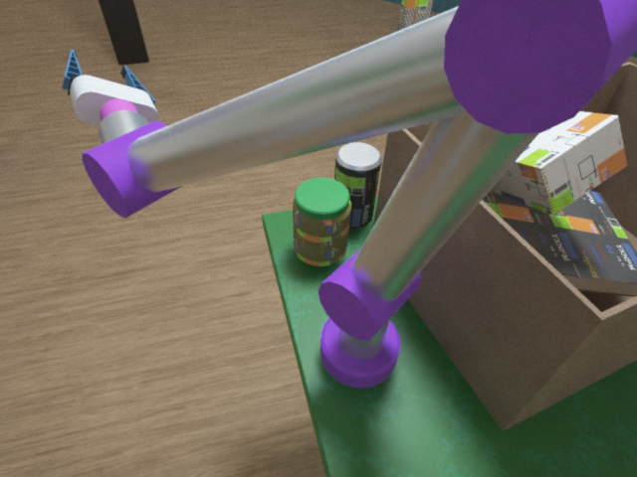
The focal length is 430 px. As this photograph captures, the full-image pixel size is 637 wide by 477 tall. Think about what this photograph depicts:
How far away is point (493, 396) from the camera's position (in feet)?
1.552

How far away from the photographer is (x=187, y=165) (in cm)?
36.2

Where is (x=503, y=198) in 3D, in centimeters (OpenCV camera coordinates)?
(22.7, -4.9, 53.3)

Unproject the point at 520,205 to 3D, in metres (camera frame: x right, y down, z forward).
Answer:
(0.249, -0.041, 0.536)

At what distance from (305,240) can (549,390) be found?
33.2 cm

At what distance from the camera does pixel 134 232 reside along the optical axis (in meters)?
1.623

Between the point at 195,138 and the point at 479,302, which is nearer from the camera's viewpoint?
the point at 195,138

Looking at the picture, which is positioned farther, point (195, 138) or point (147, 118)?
point (147, 118)

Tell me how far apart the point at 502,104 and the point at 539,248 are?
34.3 centimetres

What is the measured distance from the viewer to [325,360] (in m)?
0.504

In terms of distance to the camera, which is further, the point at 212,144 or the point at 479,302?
the point at 479,302

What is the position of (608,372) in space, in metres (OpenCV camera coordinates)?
(0.340, 0.157, 0.509)

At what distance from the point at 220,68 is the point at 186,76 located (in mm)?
208

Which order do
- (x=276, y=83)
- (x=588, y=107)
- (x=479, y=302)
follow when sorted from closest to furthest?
(x=276, y=83), (x=479, y=302), (x=588, y=107)

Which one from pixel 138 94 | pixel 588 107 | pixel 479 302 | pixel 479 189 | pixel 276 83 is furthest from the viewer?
pixel 588 107

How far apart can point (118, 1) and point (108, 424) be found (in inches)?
86.39

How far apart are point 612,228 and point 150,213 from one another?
153.4 centimetres

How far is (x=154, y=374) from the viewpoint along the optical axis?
4.059 ft

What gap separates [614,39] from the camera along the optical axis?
169mm

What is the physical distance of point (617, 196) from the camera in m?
0.692

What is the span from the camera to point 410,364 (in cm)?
52.8

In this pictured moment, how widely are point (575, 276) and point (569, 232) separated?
0.238 ft

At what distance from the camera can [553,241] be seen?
20.28 inches
